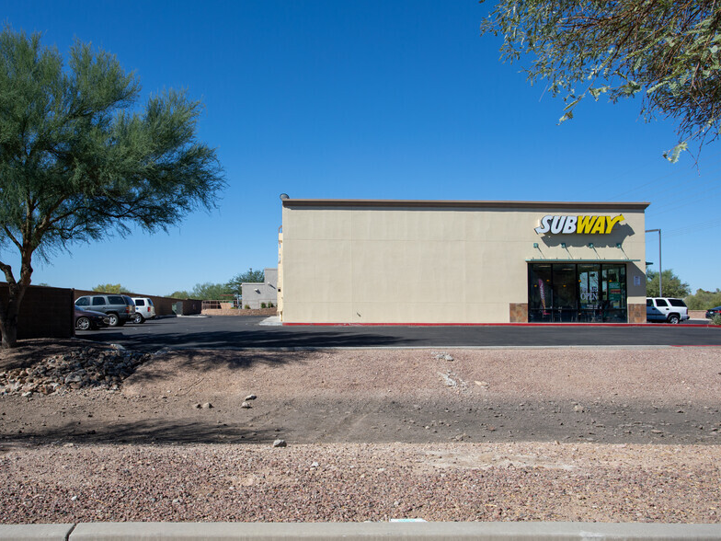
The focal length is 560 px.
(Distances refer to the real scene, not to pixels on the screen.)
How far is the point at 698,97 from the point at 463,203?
2106 centimetres

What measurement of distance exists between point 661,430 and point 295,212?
20650 millimetres

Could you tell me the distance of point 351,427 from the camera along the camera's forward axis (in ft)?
31.3

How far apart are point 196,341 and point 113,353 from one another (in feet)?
11.3

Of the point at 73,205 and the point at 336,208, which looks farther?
the point at 336,208

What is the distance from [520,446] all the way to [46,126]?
1184cm

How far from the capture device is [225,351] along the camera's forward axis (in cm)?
1420

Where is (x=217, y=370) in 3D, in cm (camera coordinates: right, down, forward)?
(-325, 227, 1267)

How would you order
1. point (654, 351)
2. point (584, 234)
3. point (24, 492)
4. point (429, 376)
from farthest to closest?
1. point (584, 234)
2. point (654, 351)
3. point (429, 376)
4. point (24, 492)

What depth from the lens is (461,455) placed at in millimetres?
6629

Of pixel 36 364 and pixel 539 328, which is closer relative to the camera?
pixel 36 364

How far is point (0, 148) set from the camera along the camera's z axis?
11934 millimetres

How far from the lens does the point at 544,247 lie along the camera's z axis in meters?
28.0

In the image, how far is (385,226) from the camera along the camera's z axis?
2749 centimetres

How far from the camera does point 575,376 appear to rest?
12539 mm

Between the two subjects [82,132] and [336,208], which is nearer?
[82,132]

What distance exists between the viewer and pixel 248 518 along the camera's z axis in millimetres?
4158

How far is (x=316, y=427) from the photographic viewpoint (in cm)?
956

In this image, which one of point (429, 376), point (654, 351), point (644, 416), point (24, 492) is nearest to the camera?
point (24, 492)

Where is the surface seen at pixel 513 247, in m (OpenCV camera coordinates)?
(7.63, -1.12, 27.86)

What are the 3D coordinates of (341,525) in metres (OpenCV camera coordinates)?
(-0.13, 1.81, 3.95)

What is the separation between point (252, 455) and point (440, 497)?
8.02 ft

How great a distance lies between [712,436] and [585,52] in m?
6.20
